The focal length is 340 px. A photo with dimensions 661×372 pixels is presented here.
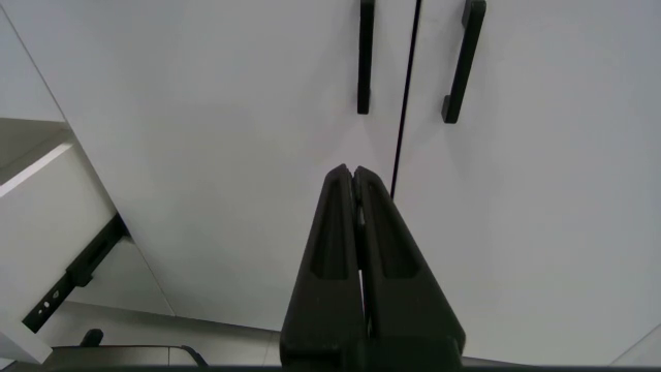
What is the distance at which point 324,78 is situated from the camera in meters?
0.321

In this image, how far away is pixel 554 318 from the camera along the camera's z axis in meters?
0.500

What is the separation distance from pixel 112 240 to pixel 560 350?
73.9 cm

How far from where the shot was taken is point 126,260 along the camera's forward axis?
0.586 metres

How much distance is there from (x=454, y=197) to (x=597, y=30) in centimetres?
19.6

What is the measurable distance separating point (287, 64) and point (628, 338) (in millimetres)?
626

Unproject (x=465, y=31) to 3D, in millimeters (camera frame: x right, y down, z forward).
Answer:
(109, -123, 260)

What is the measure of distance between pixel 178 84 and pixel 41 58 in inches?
5.80

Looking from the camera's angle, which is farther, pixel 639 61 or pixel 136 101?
pixel 136 101

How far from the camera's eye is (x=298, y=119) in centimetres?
35.3

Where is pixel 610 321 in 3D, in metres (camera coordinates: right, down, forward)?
(0.416, 0.192, 0.483)

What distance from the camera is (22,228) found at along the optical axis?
0.388 m

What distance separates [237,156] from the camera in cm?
39.6

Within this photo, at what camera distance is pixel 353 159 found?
37.4 cm

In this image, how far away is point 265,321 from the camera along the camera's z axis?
63.6 centimetres

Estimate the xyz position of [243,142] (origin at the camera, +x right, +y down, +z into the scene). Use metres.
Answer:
(-0.093, -0.053, 0.381)

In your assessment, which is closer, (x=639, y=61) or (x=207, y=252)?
(x=639, y=61)

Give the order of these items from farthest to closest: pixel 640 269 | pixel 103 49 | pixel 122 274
pixel 122 274 > pixel 640 269 > pixel 103 49

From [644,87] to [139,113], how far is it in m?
0.492

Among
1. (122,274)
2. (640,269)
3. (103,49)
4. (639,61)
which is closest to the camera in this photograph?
(639,61)

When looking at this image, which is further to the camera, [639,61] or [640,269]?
[640,269]

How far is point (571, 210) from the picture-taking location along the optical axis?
0.373 m

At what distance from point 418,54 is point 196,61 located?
211 mm
